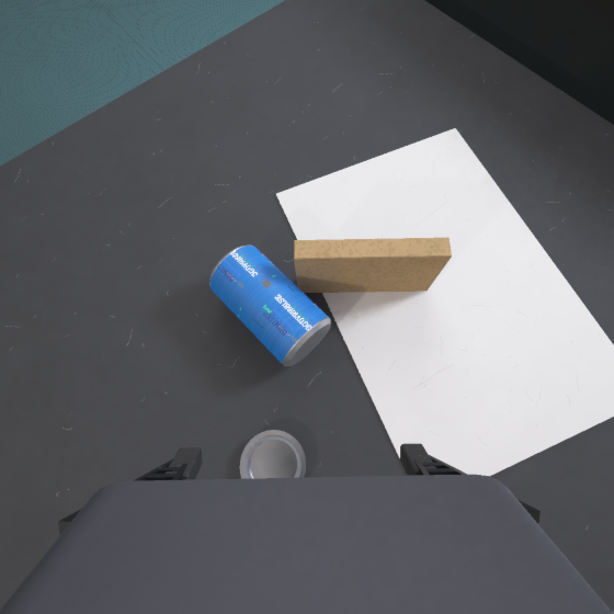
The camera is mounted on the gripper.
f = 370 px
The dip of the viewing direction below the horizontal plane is 70 degrees.
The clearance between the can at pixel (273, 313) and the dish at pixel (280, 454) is 6.3 centimeters.
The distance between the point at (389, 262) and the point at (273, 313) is 12.0 centimeters.
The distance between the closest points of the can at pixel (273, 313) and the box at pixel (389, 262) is 0.5 centimeters.
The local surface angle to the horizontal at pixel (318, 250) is 0 degrees.
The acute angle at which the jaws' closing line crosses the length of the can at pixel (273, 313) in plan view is 47 degrees.
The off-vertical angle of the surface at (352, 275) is 0 degrees.
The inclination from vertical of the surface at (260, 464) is 90 degrees.
